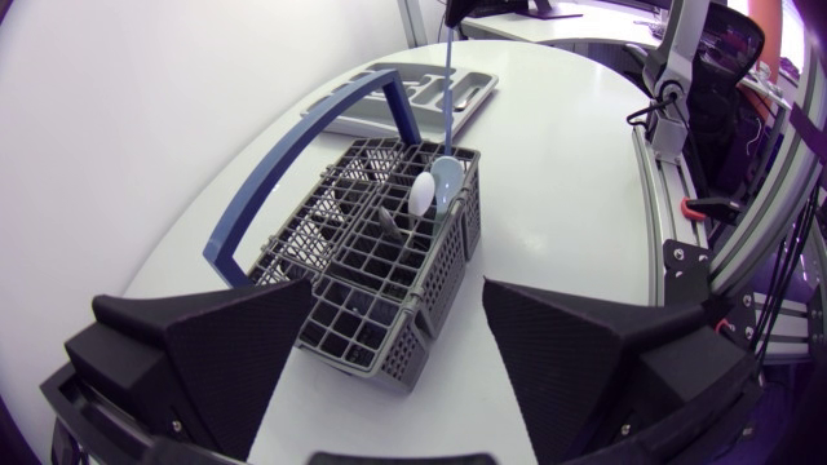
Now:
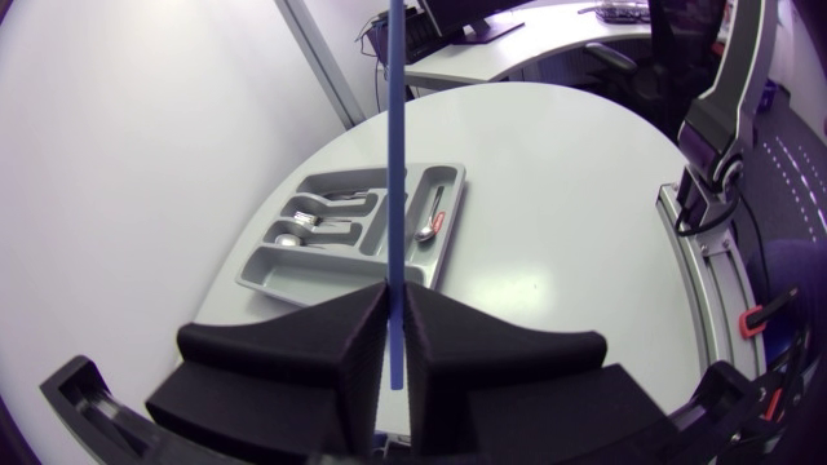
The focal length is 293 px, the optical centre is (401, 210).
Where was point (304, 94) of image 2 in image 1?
[378, 15]
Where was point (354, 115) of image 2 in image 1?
[419, 39]
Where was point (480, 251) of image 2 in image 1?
[495, 123]
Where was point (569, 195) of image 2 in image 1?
[567, 111]
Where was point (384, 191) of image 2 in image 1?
[436, 76]
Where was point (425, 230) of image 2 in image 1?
[460, 105]
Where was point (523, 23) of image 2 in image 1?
[582, 15]
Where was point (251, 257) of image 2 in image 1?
[317, 101]
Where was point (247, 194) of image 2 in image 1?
[314, 72]
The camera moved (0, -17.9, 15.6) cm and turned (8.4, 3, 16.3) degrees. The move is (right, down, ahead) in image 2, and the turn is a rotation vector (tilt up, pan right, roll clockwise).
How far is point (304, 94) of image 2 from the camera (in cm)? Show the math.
Same point in image 1: (378, 15)
Lens distortion: too large to triangulate
Depth ≈ 101.0 cm
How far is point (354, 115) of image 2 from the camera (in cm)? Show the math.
Same point in image 1: (419, 39)
Lens distortion: too large to triangulate
Depth ≈ 87.1 cm
